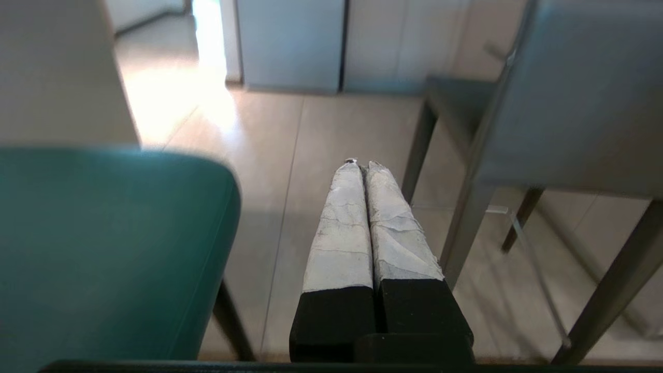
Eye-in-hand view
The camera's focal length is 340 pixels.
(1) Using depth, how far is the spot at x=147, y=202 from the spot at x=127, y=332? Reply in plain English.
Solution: Roughly 13.6 cm.
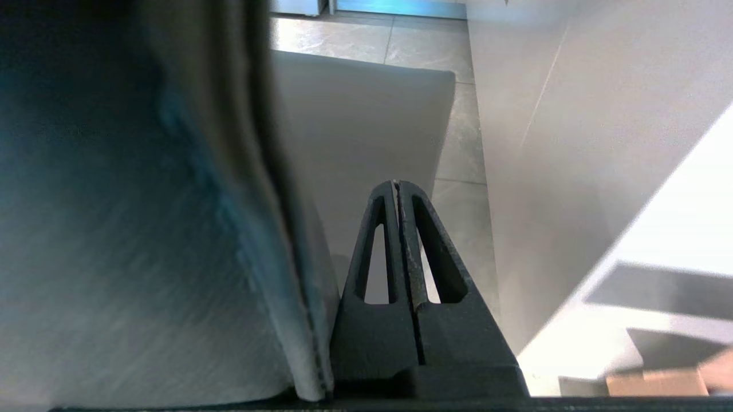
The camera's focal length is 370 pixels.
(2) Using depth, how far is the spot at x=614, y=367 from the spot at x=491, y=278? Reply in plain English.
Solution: Roughly 33.4 cm.
